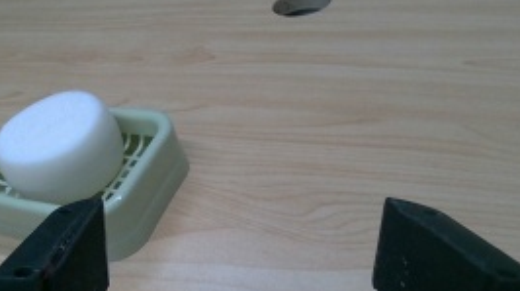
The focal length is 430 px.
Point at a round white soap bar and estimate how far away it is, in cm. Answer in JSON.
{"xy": [59, 143], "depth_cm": 21.2}
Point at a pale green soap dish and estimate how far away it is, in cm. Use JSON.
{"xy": [139, 192], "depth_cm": 21.3}
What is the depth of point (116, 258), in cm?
21.9
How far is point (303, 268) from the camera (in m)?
0.193
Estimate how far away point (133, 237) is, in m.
0.216
